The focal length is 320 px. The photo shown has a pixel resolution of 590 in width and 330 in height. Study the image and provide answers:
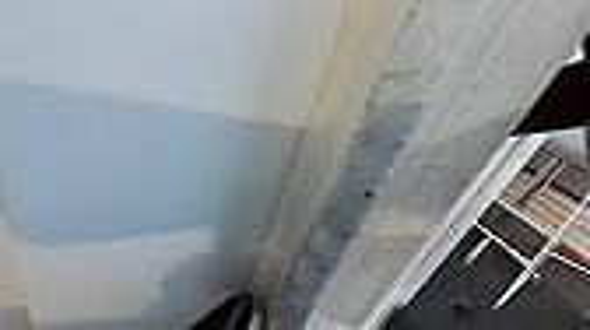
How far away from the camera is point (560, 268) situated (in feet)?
6.25

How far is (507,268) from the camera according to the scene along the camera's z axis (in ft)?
5.93

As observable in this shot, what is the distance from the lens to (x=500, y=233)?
196.7cm

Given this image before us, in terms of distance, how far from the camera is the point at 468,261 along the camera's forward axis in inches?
69.85

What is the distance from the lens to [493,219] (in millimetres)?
2036

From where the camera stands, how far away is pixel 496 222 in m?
2.01
